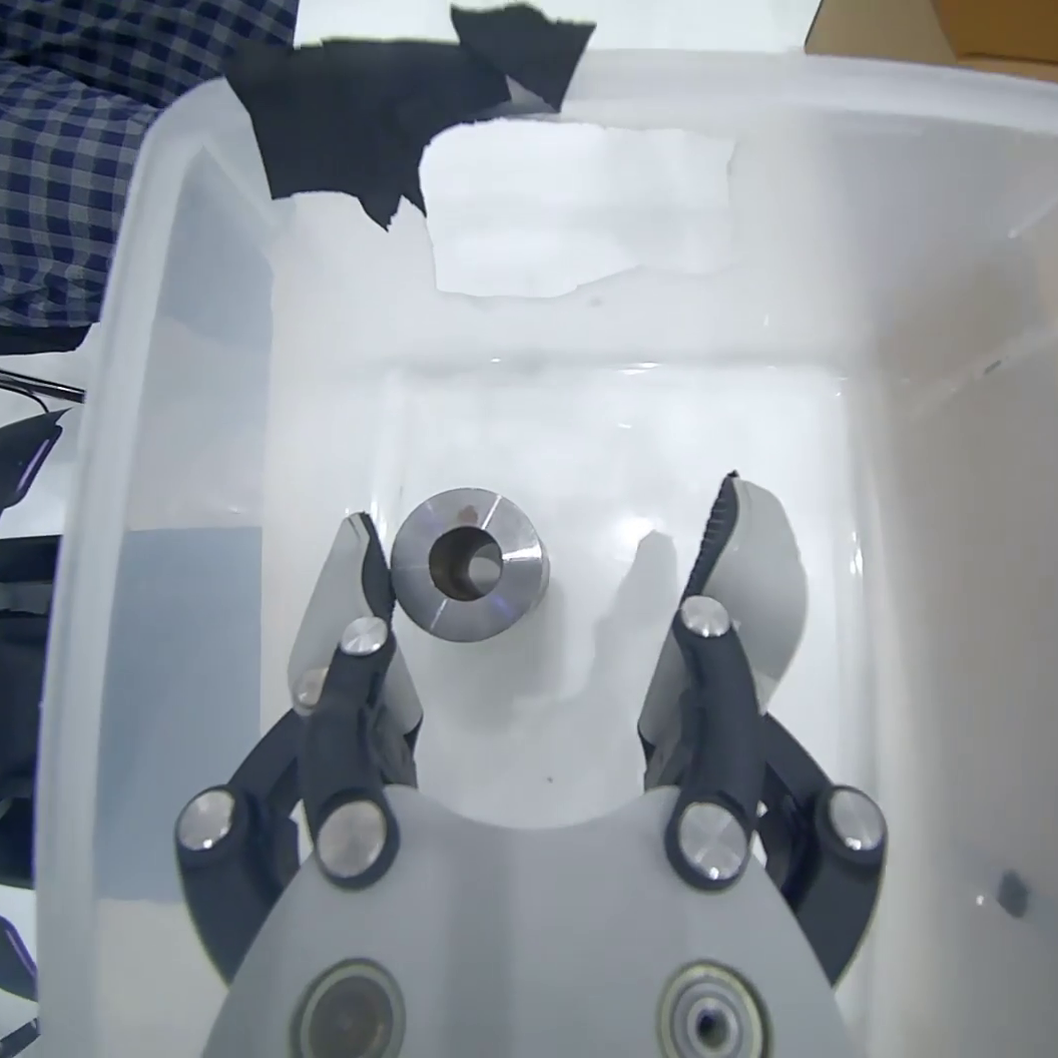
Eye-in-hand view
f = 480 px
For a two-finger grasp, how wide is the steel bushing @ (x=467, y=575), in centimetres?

3.6 centimetres.

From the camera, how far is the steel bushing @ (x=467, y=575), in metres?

0.123 metres.

